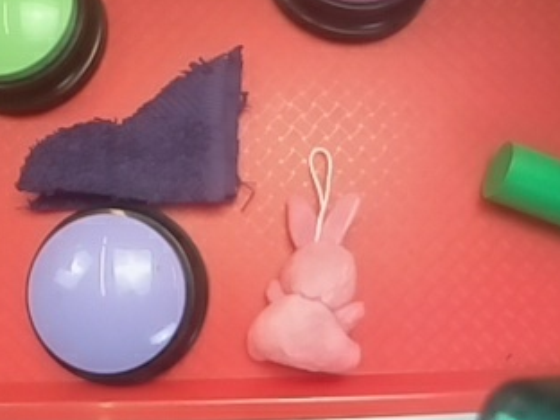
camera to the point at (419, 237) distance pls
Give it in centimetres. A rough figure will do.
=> around 34 centimetres
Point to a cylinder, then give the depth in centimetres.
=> (553, 189), 32 centimetres
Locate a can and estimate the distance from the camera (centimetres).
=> No can in view, so I can't say.
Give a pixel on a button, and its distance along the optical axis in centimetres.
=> (4, 11), 31 centimetres
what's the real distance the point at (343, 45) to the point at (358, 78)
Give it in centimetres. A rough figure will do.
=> around 2 centimetres
